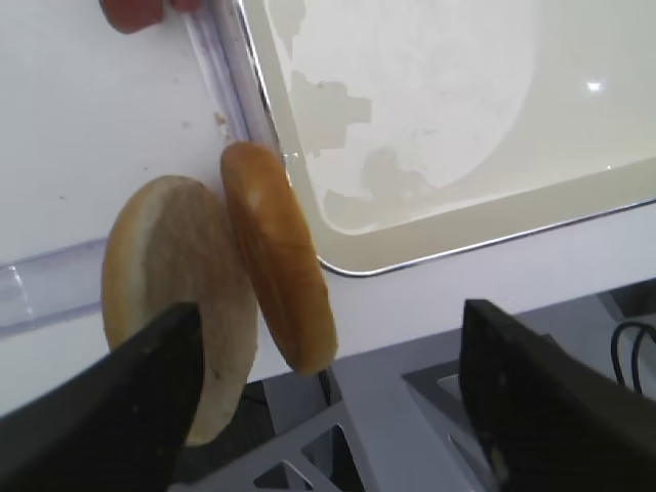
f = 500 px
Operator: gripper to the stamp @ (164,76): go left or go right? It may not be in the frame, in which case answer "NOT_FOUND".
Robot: NOT_FOUND
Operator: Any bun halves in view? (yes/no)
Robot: Yes.
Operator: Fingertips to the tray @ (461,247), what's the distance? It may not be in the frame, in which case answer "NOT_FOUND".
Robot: Roughly 12.3 cm.
